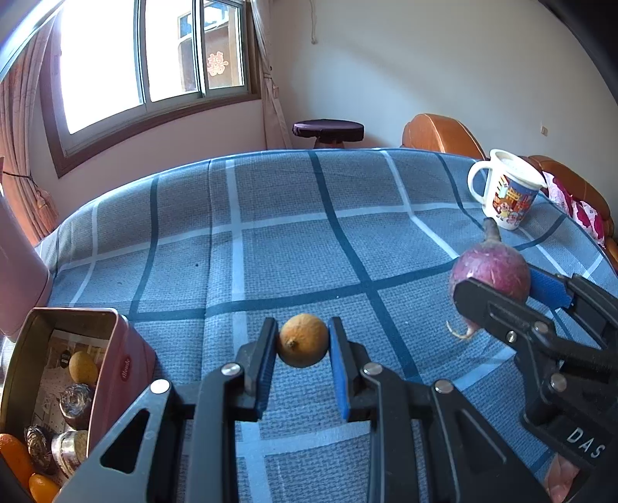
The straight-line distance between the pink metal tin at (x=112, y=341) and the spot at pixel (x=436, y=359) is 20.5 centimeters.
The depth at the small round orange-yellow fruit at (x=303, y=341) is 10.1 centimeters.
The photo places the spot at pixel (x=358, y=129) at a depth of 160.5 centimeters.
Comparing the pink metal tin at (x=112, y=341) and the spot at pixel (x=265, y=120), the more distant object is the spot at pixel (x=265, y=120).
